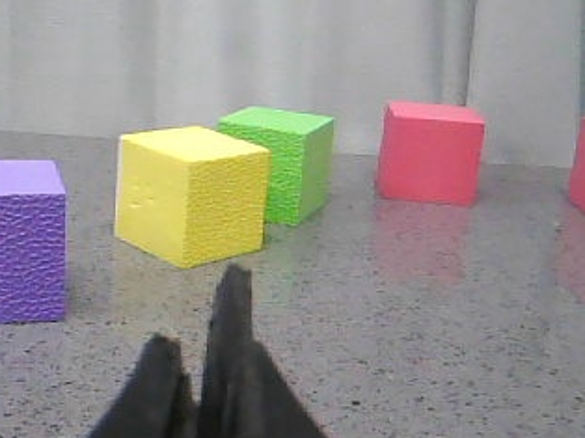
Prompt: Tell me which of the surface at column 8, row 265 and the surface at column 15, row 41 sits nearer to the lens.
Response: surface at column 8, row 265

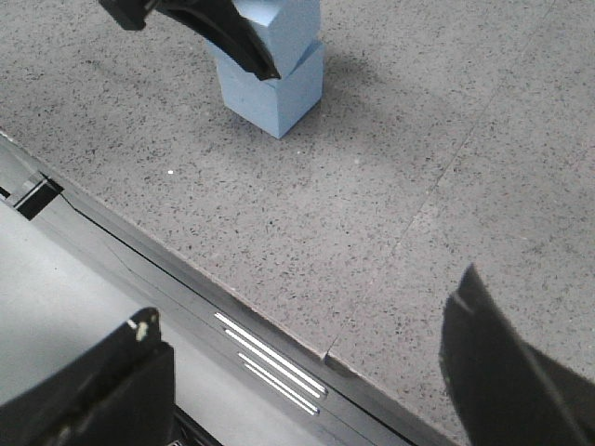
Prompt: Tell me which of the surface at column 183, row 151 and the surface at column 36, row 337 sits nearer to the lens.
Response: surface at column 183, row 151

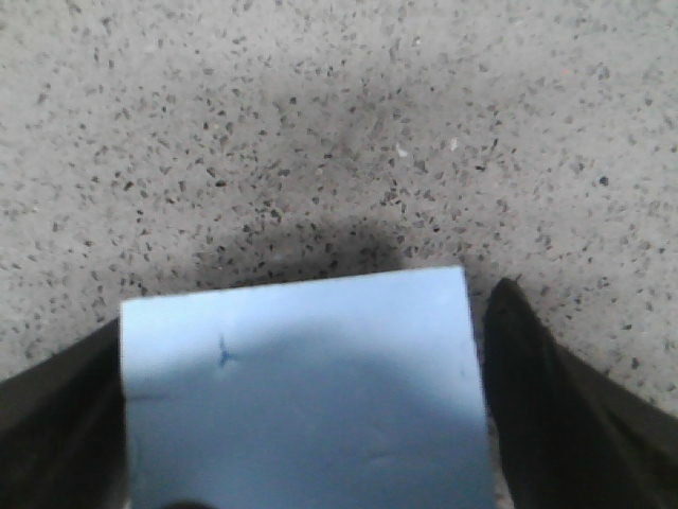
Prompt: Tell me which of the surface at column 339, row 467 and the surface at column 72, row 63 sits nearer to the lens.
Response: surface at column 339, row 467

